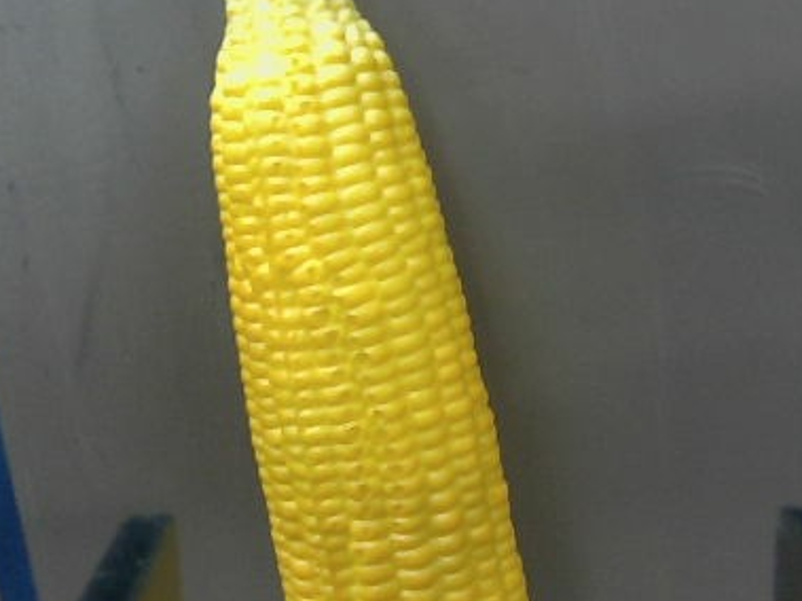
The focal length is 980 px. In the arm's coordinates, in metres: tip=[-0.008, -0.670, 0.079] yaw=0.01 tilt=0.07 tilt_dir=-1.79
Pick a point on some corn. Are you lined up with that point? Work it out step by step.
Corn: pixel (360, 379)
Going straight down, the gripper lands at: (458, 448)
Error right in the picture ≈ -0.019 m
Error up in the picture ≈ 0.015 m
Picture right, in the arm's axes = (cos(yaw), sin(yaw)) = (cos(0.01), sin(0.01)) = (1.000, 0.010)
Picture up, in the arm's axes = (-sin(yaw), cos(yaw)) = (-0.010, 1.000)
Move = error right × picture right + error up × picture up = -0.019 × (1.000, 0.010) + 0.015 × (-0.010, 1.000) = (-0.019, 0.015) m
Target = tip + move = (-0.008, -0.670) + (-0.019, 0.015) = (-0.027, -0.655) m
Distance to move = √((-0.019)² + 0.015²) = 0.024 m
Lined up (within 0.02 m)? 0.024 ≥ 0.02, so no
